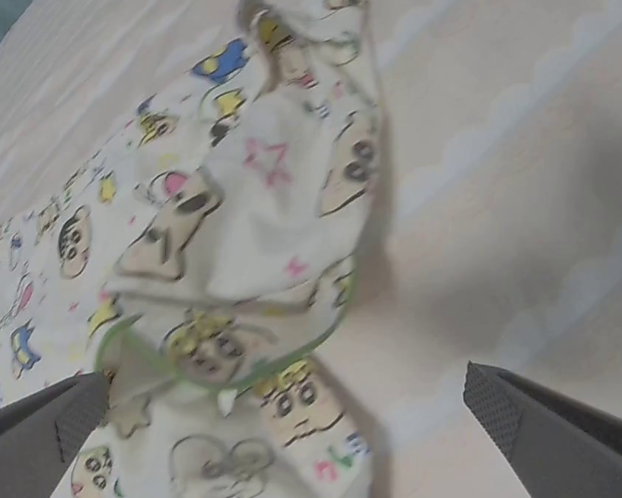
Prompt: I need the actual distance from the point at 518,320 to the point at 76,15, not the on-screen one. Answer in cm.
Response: About 67.9 cm

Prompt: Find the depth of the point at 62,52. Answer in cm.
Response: About 43.5 cm

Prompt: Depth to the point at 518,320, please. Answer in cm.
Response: About 13.7 cm

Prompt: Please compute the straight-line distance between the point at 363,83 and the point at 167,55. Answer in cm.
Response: About 19.8 cm

